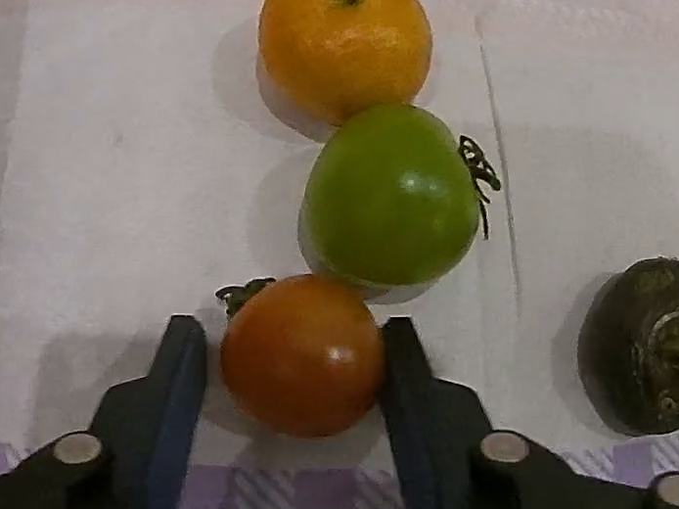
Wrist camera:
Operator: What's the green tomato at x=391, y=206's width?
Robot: 3.5 cm
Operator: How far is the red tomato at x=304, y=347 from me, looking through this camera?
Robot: 10.1 cm
